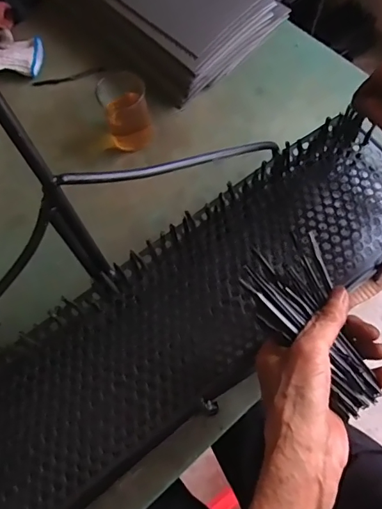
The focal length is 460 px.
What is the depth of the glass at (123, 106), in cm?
55.5
